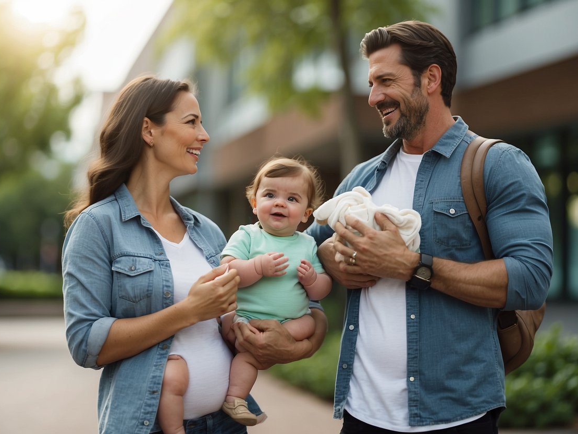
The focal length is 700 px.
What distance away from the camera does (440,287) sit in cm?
284

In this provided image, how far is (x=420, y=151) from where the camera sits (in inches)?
128

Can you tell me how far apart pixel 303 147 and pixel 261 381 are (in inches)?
312

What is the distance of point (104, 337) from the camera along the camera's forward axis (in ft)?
8.88

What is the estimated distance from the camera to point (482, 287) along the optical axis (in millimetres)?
2754

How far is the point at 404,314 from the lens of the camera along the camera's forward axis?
2.98 m

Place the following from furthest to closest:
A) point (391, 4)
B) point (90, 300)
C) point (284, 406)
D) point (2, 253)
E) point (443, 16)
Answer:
point (2, 253), point (443, 16), point (391, 4), point (284, 406), point (90, 300)

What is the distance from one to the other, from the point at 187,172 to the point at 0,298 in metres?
27.4

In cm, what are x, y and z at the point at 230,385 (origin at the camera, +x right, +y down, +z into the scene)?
(-26, 73, 303)

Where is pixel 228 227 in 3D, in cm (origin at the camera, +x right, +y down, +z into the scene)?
(-270, 47, 3087)

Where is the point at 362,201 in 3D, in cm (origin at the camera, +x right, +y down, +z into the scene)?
(31, -7, 298)

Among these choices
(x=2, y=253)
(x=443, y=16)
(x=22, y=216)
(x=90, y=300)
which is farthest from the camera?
(x=2, y=253)

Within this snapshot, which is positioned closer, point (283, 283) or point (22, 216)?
point (283, 283)

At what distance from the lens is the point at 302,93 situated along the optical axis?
11955 millimetres

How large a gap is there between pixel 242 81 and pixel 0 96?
6424 mm

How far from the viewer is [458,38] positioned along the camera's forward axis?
47.1ft

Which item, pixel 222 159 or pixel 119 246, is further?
pixel 222 159

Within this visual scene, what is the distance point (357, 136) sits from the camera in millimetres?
11251

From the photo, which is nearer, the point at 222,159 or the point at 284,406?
the point at 284,406

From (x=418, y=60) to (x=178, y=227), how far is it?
1332mm

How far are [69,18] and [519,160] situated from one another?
15.6 m

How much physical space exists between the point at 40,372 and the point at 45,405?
10.1 ft

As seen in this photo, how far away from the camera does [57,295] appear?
97.1 ft
